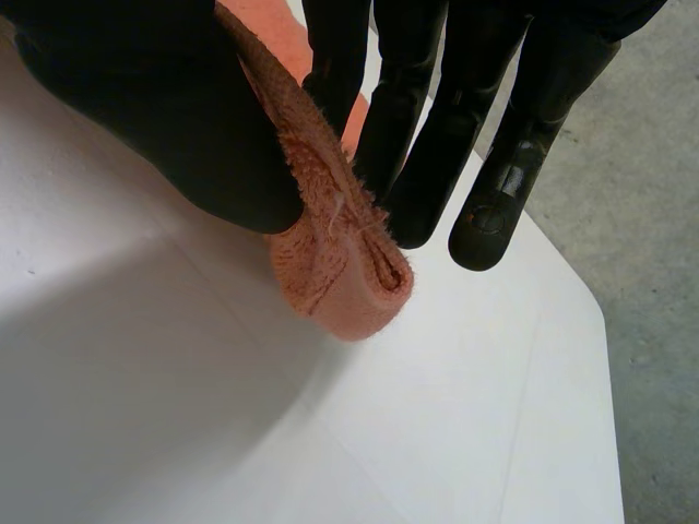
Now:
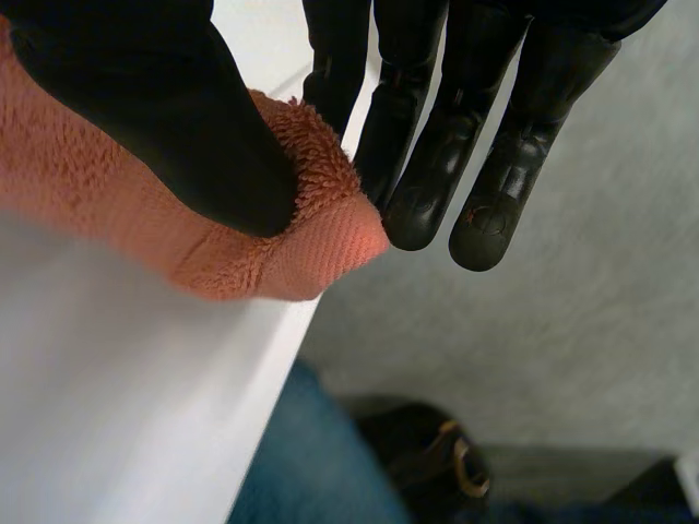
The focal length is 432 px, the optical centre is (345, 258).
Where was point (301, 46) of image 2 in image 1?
[527, 276]
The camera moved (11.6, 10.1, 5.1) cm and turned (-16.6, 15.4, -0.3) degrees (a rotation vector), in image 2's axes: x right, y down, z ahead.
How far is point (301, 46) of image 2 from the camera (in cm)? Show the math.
In image 1: (527, 276)
Lens distortion: small
Without the rotation = (527, 276) rotated by (16.6, -15.4, 0.3) degrees = (404, 152)
Disparity in y = 152 - 46 = 106 px
Pixels from centre = 152 - 258 = -106 px
Depth = (focal length * move down - pixels from centre * move ahead) / disparity = (432 * 10.1 - (-106) * 5.1) / 106 = (4363.2 - (-540.6)) / 106 = 4903.8 / 106 = 46.3 cm
